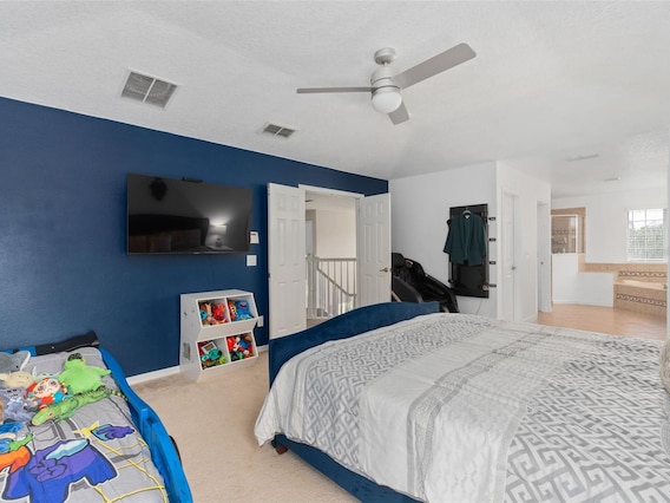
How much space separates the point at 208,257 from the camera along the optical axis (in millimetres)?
3633

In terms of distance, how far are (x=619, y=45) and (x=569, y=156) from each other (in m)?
2.46

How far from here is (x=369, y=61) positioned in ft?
8.26

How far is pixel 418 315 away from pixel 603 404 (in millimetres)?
1614

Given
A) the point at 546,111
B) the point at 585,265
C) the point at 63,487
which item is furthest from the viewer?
the point at 585,265

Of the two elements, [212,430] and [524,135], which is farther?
[524,135]

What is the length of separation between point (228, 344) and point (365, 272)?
2.46 metres

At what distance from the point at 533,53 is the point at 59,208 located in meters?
3.90

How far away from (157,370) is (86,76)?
2.62 metres

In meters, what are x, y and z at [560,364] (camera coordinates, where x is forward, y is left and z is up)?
(1.72, -1.12, -0.56)

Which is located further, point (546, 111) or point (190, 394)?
point (546, 111)

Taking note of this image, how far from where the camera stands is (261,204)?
4066 mm

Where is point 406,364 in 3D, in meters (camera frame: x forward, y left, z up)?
(1.72, -0.36, -0.57)

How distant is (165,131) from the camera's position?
329cm

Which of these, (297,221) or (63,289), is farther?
(297,221)

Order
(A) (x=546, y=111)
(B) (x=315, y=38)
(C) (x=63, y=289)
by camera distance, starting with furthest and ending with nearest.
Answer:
1. (A) (x=546, y=111)
2. (C) (x=63, y=289)
3. (B) (x=315, y=38)

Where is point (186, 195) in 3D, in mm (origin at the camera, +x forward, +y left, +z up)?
(3205, 1454, 548)

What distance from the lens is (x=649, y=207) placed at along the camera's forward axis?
22.9 ft

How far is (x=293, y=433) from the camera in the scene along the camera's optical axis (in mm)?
1748

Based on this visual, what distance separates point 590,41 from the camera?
238cm

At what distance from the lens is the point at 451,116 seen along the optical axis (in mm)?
3546

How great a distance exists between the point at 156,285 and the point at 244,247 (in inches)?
37.7

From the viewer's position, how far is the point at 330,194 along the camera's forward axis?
4924 mm
